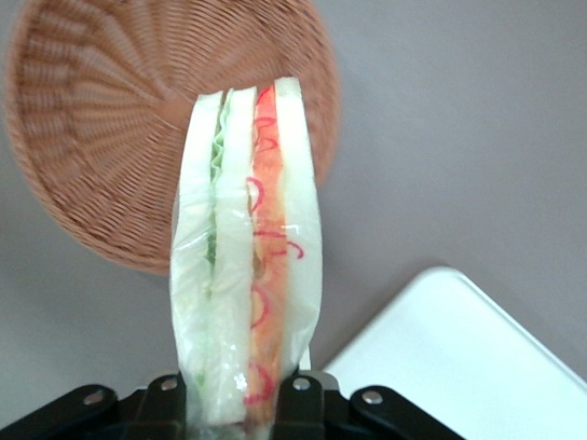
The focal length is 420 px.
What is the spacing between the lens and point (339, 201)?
0.413 m

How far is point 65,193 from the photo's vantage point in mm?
384

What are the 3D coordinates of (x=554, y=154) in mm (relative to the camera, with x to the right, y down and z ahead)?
(242, -61, 395)

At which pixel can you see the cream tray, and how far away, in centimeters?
(497,374), 43.9 centimeters

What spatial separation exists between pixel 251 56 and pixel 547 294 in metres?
0.368

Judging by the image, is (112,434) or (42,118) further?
(42,118)

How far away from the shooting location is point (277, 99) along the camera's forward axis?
15.6cm

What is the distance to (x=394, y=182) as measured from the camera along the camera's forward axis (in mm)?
407

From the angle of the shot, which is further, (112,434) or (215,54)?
(215,54)

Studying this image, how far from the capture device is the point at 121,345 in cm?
45.5

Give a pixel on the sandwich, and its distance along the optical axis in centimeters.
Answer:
(246, 245), 12.4 centimeters

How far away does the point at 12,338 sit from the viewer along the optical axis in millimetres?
460

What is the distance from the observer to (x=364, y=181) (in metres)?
0.408

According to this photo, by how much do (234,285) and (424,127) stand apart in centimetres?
32.7

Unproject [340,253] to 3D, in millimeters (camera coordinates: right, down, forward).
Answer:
(47, 34, 423)

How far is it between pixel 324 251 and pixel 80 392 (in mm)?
328

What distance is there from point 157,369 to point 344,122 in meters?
0.332

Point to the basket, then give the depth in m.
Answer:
(109, 104), 0.395 m

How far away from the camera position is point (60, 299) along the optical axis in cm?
44.8

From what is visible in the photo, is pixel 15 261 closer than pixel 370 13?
No
